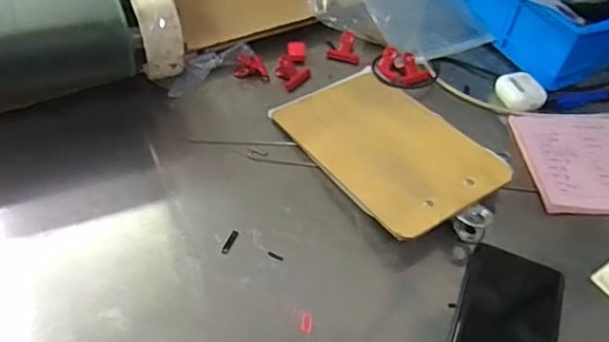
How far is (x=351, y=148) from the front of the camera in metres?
0.546

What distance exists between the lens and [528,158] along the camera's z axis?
0.562 metres

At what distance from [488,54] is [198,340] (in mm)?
493

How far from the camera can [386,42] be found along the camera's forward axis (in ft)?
2.121

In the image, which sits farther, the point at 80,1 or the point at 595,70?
the point at 595,70

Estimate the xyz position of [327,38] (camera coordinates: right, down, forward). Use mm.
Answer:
(28, -162, 682)

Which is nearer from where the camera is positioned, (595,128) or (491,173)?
(491,173)

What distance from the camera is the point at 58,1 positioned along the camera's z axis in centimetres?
51.1

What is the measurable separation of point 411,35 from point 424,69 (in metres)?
0.052

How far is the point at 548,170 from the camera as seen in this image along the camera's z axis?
0.554m

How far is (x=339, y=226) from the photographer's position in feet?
1.654

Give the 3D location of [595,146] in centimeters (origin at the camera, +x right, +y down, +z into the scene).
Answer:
(29.7, -2.5, 57.5)

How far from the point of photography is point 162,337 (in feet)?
1.403

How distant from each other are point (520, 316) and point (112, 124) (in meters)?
0.436

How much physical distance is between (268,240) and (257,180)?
0.070 meters

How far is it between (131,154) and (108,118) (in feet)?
0.147

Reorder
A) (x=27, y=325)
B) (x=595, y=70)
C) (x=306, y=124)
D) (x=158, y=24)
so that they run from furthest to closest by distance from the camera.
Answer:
(x=595, y=70) → (x=306, y=124) → (x=158, y=24) → (x=27, y=325)

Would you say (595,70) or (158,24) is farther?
(595,70)

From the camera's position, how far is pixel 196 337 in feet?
1.412

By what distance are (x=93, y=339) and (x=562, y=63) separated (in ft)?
1.772

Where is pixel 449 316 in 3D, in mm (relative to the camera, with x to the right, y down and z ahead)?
(117, 117, 452)

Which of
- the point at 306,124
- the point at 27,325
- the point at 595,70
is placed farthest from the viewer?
the point at 595,70

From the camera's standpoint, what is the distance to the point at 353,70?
0.648 metres
